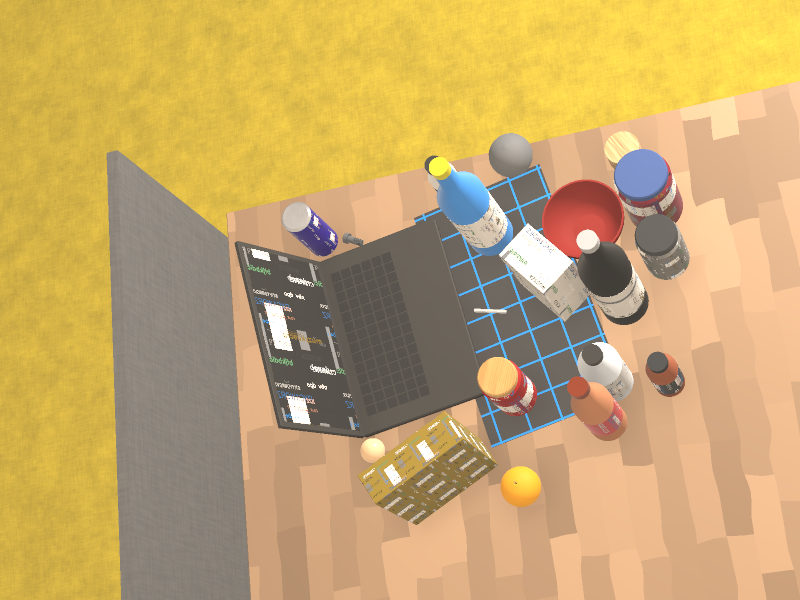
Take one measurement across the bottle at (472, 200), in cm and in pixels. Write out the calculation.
True span ≈ 7.2 cm
Edges: (450, 219), (486, 189)
Span in the image = √((486 − 450)² + (219 − 189)²) = 47 px
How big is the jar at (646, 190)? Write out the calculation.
True span ≈ 10.3 cm
Edges: (631, 151), (656, 213)
Span in the image = √((656 − 631)² + (213 − 151)²) = 67 px
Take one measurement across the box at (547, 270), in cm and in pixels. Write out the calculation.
True span ≈ 7.7 cm
Edges: (530, 290), (563, 253)
Span in the image = √((563 − 530)² + (290 − 253)²) = 50 px
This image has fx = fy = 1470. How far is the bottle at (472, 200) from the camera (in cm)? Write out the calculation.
Distance from the camera = focal length × true span / span in the image = 1470 × 7.2 / 47 = 225.2 cm
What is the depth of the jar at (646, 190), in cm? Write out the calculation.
Distance from the camera = focal length × true span / span in the image = 1470 × 10.3 / 67 = 226.0 cm
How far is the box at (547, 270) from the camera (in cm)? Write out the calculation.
Distance from the camera = focal length × true span / span in the image = 1470 × 7.7 / 50 = 226.4 cm
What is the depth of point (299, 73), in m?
3.757
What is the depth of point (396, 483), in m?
2.162
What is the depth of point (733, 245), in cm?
231.4
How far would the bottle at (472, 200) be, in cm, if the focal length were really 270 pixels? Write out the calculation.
Distance from the camera = focal length × true span / span in the image = 270 × 7.2 / 47 = 41.4 cm
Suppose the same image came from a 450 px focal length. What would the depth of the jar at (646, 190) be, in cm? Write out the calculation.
Distance from the camera = focal length × true span / span in the image = 450 × 10.3 / 67 = 69.2 cm
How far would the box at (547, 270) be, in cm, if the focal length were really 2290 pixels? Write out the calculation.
Distance from the camera = focal length × true span / span in the image = 2290 × 7.7 / 50 = 352.7 cm
